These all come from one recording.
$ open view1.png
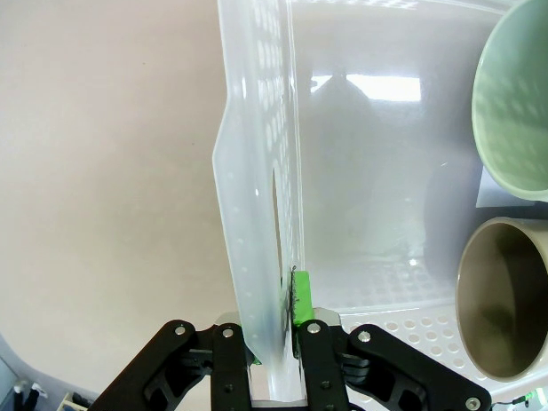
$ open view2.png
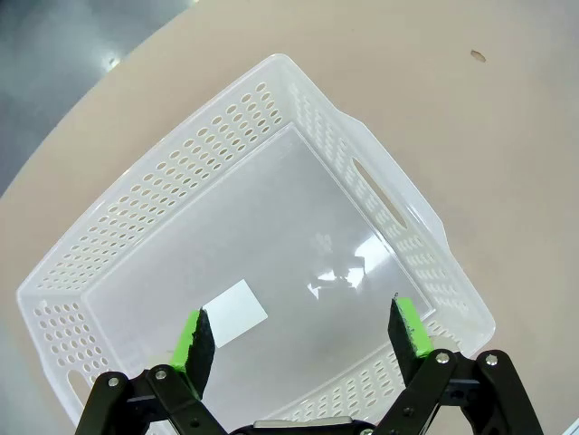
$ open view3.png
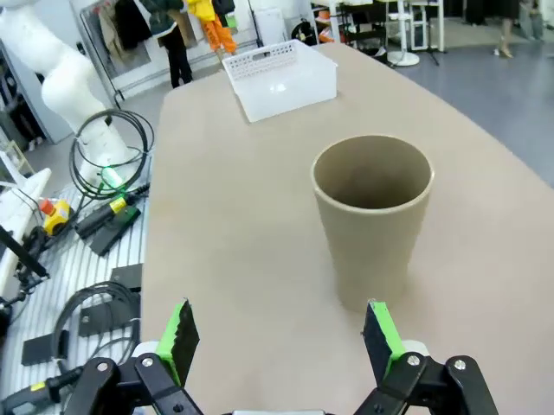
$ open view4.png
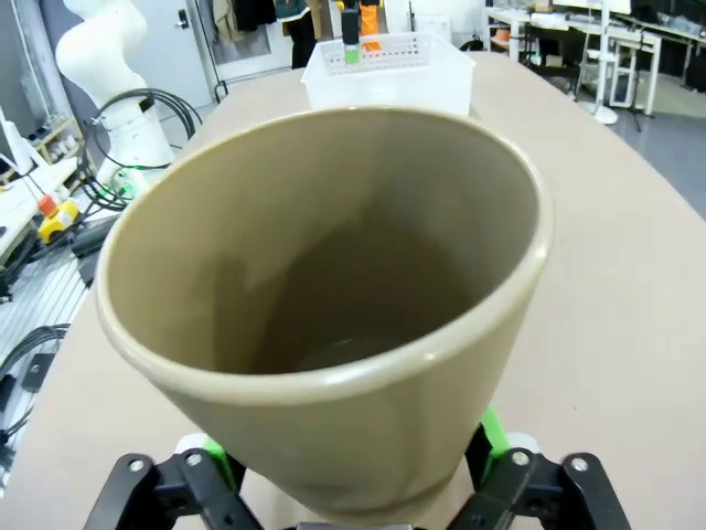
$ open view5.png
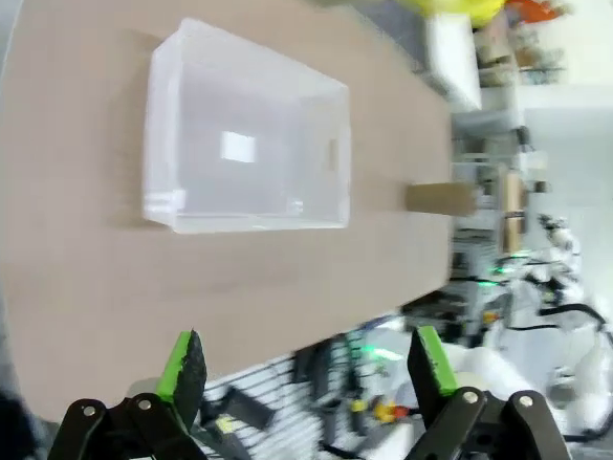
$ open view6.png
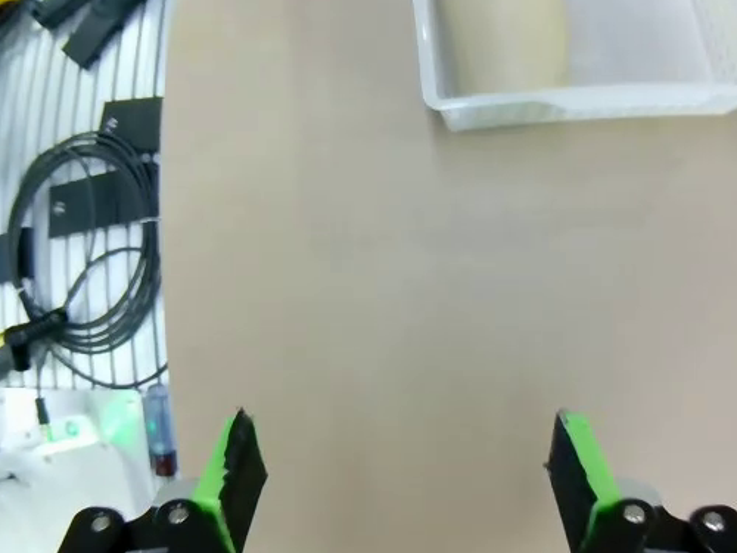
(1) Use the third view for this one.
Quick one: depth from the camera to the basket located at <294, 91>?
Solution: 57.0 centimetres
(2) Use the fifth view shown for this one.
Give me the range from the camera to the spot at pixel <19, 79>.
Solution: 26.1 centimetres
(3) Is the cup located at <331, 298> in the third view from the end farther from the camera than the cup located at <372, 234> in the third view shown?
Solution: No
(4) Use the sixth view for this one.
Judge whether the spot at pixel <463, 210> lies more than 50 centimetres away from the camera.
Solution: No
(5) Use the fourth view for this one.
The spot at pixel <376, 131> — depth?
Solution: 11.2 centimetres
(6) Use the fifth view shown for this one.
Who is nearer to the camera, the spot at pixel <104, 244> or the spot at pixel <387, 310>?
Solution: The spot at pixel <104, 244>
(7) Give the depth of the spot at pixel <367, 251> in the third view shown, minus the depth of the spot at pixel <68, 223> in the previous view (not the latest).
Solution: -10.3 centimetres
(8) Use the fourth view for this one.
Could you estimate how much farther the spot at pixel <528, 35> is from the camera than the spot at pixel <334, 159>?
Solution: 197.0 centimetres
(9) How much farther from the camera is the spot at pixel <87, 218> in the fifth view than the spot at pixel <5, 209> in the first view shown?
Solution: 11.9 centimetres
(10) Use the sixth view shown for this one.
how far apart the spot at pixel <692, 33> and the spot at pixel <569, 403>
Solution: 26.7 centimetres
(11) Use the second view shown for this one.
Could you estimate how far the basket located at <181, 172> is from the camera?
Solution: 23.6 centimetres
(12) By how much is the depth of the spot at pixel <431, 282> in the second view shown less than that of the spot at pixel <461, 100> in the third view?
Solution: 182.7 centimetres
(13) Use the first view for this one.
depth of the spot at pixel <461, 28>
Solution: 14.5 centimetres
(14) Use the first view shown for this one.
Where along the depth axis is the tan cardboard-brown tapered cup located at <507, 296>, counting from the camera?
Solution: 19.0 centimetres
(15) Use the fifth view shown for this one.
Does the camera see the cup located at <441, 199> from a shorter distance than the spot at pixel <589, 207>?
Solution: Yes
